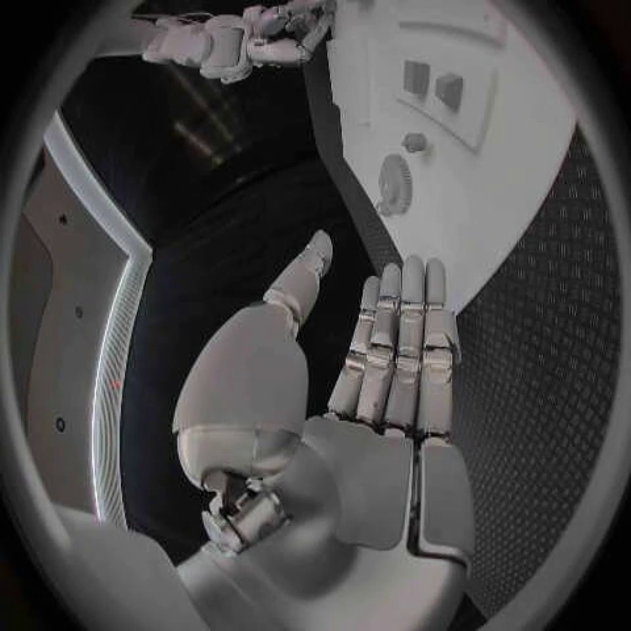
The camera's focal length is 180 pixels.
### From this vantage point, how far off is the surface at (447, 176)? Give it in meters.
0.110

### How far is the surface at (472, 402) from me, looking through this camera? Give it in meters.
0.151

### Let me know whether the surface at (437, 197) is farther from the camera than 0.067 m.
yes

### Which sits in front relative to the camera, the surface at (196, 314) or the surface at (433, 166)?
surface at (433, 166)

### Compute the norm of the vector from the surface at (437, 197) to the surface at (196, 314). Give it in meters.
0.992

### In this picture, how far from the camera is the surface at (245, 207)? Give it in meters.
0.927

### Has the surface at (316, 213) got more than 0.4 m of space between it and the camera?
yes

